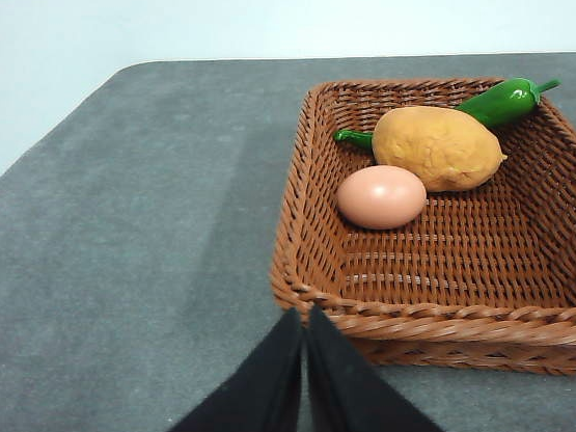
(1) how far between the surface at (x=137, y=413) and the surface at (x=241, y=25)
In centimetres, please.
Solution: 58.0
(2) how far between the surface at (x=554, y=413) and the surface at (x=466, y=134)
In centimetres, please.
Solution: 18.2
(3) how far between the surface at (x=371, y=206) and the surface at (x=432, y=386)
In centimetres, please.
Solution: 11.5
(4) camera to the surface at (x=432, y=386) distance pls
In centimetres, please.
Solution: 23.5
(5) How much more distant than the surface at (x=137, y=413) is the surface at (x=371, y=206) in centimetres?
Solution: 7.1
